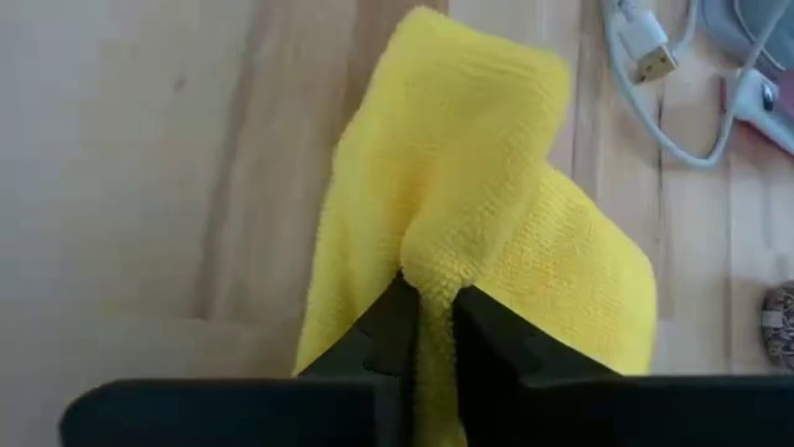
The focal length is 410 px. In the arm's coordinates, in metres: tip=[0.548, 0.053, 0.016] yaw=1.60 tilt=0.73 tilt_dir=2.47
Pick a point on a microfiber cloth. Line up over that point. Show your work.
Microfiber cloth: pixel (453, 210)
Spot straight below the gripper: (402, 294)
Gap right in the picture ~ -0.006 m (measured parallel to the ground, though from here the point appears right of the landing spot)
Gap up in the picture ~ 0.019 m
Picture right, in the arm's axes = (cos(yaw), sin(yaw)) = (cos(1.60), sin(1.60)) = (-0.029, 1.000)
Picture up, in the arm's axes = (-sin(yaw), cos(yaw)) = (-1.000, -0.029)
Move = gap right * picture right + gap up * picture up = -0.006 * (-0.029, 1.000) + 0.019 * (-1.000, -0.029) = (-0.019, -0.007) m
New position = tip + move = (0.548, 0.053) + (-0.019, -0.007) = (0.529, 0.046) m
Distance to move = sqrt((-0.019)**2 + (-0.007)**2) = 0.02025 m
Lined up before the move (within 0.02 m)? 0.02025 >= 0.02, so no
